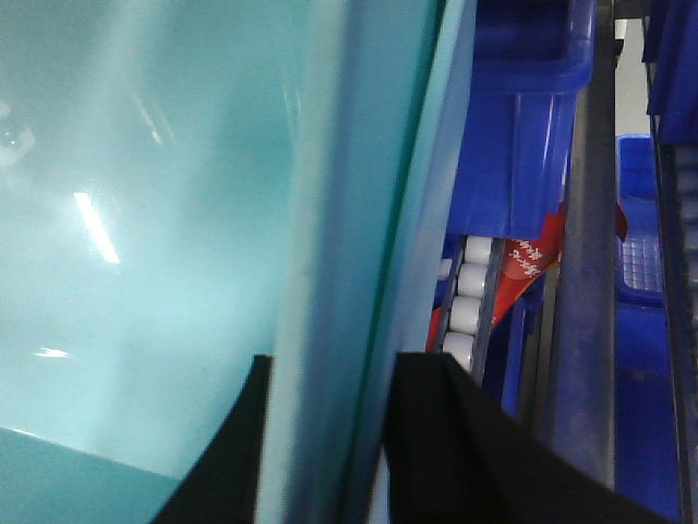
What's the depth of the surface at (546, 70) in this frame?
Roughly 30.5 cm.

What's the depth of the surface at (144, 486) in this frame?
Roughly 21.1 cm.

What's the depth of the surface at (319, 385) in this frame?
Roughly 7.6 cm.

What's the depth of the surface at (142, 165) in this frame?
Roughly 21.9 cm.

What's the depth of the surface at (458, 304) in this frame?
Roughly 46.3 cm.

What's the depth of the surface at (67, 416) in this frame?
Roughly 21.7 cm.

